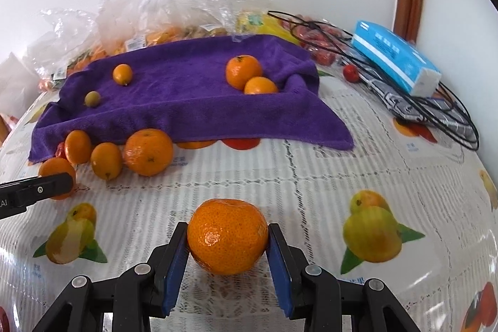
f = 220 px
If this photo were flipped left to right, which half would the blue tissue pack at 379,47 appear in, left or right?
=> left
To focus on the blue tissue pack at 379,47 instead of the large orange at 226,233, should a photographer set the lens farther or nearer?
=> farther
With the camera turned upside down around its lens axis, which side of the small red fruit at 350,71 would the large orange at 226,233 be on, left or right?
=> right
